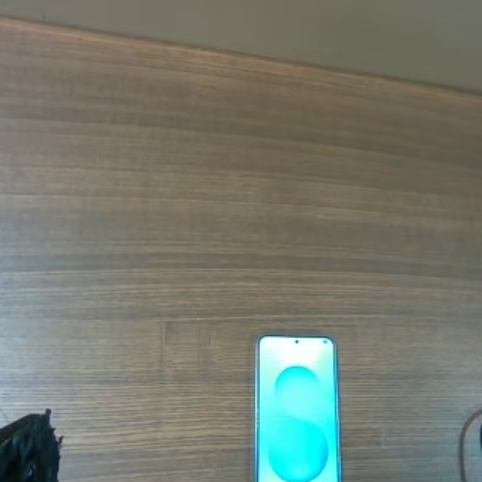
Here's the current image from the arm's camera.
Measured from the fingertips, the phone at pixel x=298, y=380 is 32.7 cm away.
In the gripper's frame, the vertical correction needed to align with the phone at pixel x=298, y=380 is 19.5 cm down.
